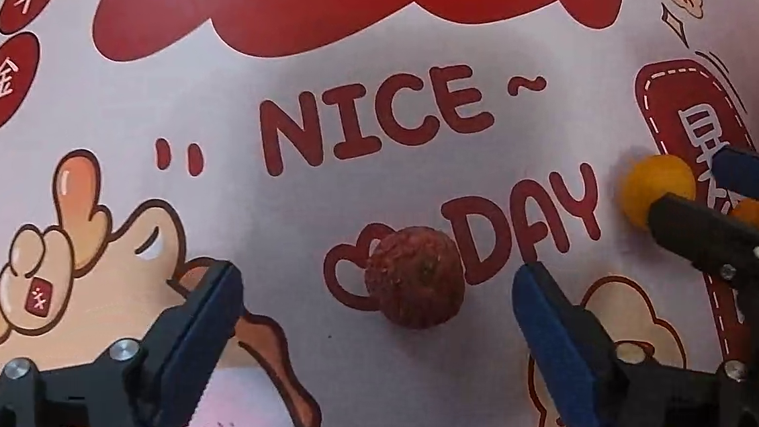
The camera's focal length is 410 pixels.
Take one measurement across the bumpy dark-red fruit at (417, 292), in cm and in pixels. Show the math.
Physical size ≈ 3.2 cm
Edges: (401, 228), (427, 328)
Size in pixels = √((427 − 401)² + (328 − 228)²) = 103 px
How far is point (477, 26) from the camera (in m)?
0.18
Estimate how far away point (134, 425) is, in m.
0.05
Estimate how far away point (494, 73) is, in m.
0.17
